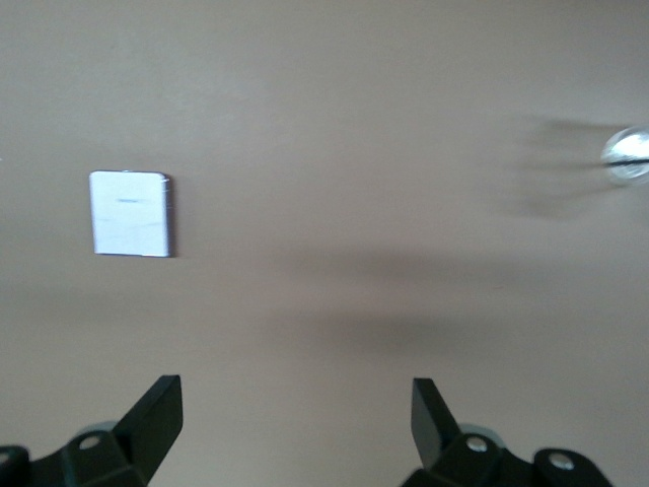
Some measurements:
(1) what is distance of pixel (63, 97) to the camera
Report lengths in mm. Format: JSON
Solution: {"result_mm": 385}
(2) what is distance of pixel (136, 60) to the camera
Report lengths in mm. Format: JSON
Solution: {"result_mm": 381}
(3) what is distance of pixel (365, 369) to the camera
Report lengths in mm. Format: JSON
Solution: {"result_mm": 448}
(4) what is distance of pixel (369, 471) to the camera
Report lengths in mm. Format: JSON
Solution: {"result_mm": 472}
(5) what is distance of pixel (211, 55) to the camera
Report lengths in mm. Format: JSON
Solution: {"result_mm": 383}
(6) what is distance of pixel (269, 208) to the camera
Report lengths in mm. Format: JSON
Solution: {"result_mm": 412}
